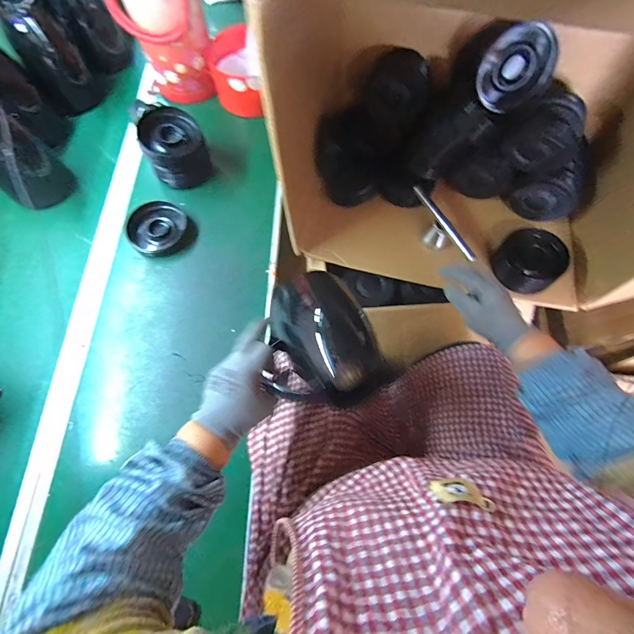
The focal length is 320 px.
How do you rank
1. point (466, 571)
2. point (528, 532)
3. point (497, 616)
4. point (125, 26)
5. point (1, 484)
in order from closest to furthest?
point (497, 616), point (466, 571), point (528, 532), point (1, 484), point (125, 26)

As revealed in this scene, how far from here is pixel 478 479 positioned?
29.0cm

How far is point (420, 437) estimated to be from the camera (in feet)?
1.814

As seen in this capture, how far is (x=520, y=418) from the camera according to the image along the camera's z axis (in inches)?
19.44

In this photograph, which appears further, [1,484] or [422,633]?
[1,484]

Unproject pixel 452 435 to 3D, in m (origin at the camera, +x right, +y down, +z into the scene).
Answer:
(0.214, 0.188, 0.513)

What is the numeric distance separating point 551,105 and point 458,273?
36.3 centimetres

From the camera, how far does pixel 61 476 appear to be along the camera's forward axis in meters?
0.526

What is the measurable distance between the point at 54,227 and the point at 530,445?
0.988 metres

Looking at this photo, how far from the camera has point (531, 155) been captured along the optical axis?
61.3 centimetres

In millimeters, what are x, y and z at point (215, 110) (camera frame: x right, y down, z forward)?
(-257, -524, 822)

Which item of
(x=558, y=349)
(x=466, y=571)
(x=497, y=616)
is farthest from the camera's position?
(x=558, y=349)

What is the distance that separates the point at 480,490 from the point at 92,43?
1182 millimetres

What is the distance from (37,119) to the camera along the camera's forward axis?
28.08 inches

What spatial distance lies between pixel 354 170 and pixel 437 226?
21.1cm

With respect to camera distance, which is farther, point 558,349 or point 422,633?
point 558,349

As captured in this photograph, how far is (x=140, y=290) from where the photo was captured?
25.28 inches

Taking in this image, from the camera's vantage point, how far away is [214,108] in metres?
0.820

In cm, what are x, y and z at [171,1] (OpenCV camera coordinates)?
(-28.0, -60.9, 62.6)

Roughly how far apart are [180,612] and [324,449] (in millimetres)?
296

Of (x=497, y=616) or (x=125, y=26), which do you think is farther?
(x=125, y=26)

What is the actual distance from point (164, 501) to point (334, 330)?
0.805ft

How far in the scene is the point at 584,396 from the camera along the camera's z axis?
1.270 ft
